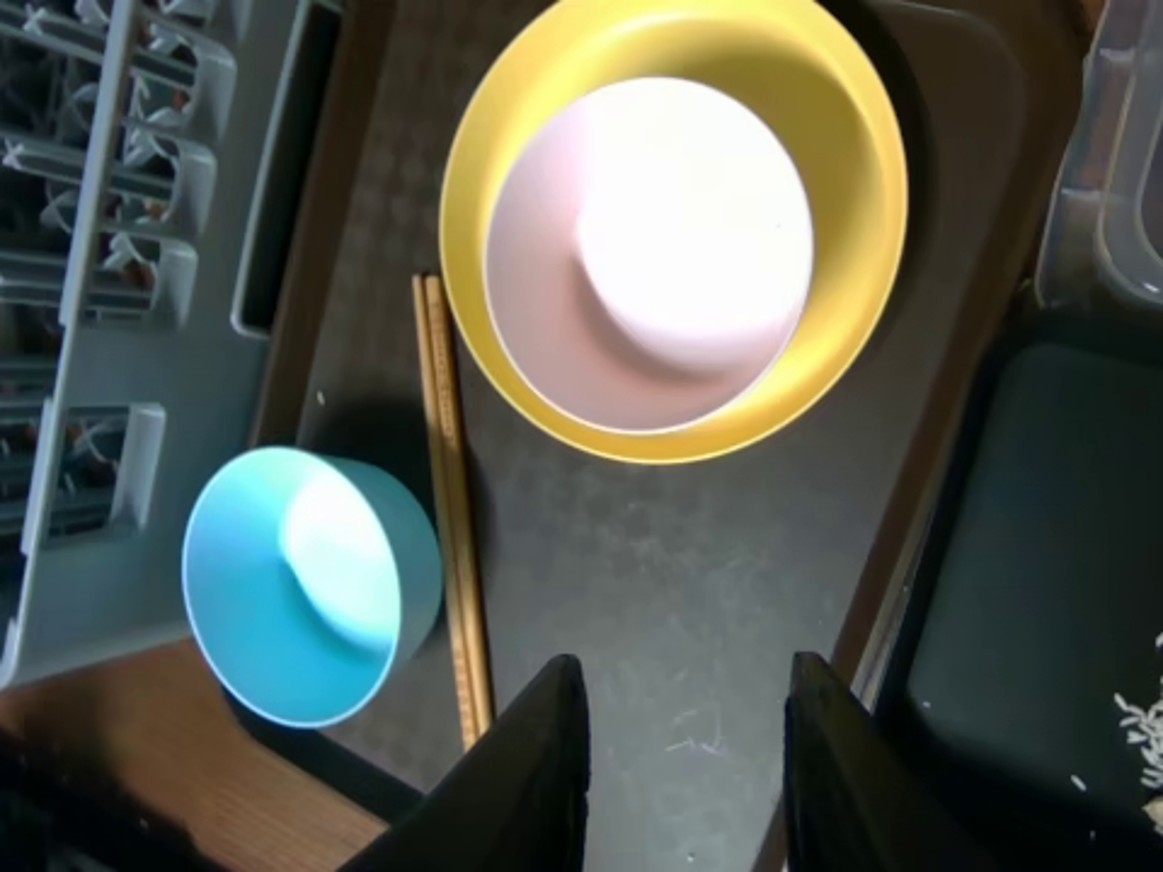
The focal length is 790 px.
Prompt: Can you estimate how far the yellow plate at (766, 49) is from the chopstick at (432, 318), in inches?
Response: 7.0

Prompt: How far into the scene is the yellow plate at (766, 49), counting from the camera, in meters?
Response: 0.294

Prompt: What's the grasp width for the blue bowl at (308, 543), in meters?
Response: 0.115

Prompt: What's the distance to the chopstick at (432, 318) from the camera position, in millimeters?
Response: 347

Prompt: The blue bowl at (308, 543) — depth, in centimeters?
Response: 37.7

